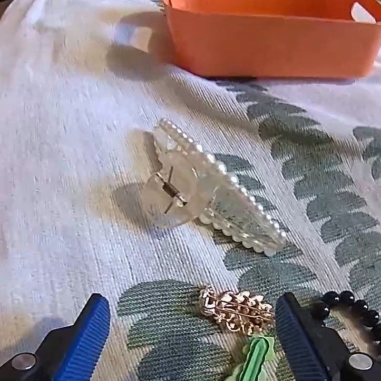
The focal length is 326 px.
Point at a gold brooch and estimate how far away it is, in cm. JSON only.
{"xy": [236, 311], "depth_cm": 15.3}
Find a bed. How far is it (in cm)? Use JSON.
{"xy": [27, 146], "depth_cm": 20.4}
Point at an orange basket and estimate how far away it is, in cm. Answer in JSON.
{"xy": [269, 30], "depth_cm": 20.8}
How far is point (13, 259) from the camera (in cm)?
15.8
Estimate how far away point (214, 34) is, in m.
0.217
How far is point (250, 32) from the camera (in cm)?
21.0
